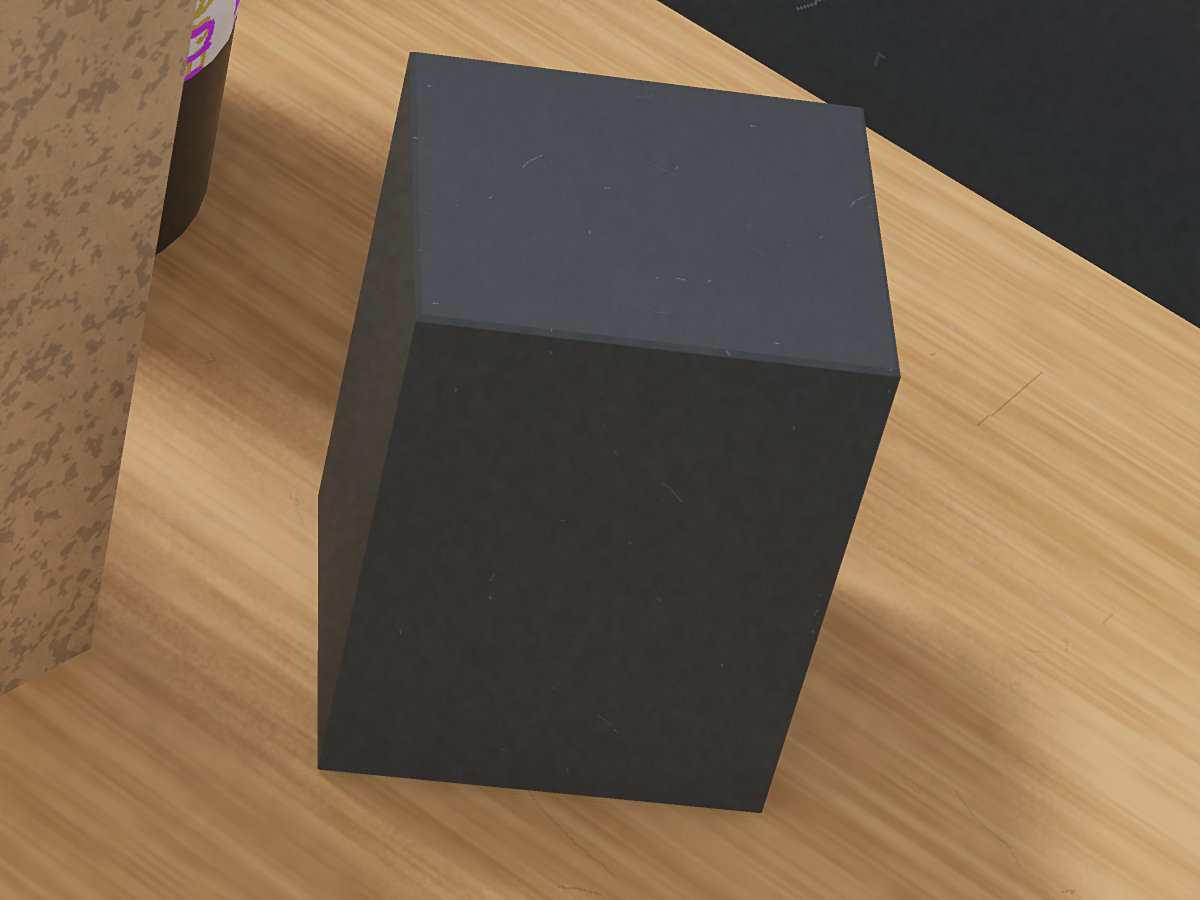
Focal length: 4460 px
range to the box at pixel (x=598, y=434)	666 millimeters
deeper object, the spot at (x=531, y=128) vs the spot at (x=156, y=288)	the spot at (x=156, y=288)
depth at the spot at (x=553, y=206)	673 millimeters
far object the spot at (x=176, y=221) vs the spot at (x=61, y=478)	the spot at (x=176, y=221)
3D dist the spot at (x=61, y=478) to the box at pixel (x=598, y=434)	85 millimeters
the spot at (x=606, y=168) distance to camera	682 millimeters
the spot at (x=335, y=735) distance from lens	708 millimeters
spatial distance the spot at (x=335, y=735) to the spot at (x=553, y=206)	96 millimeters
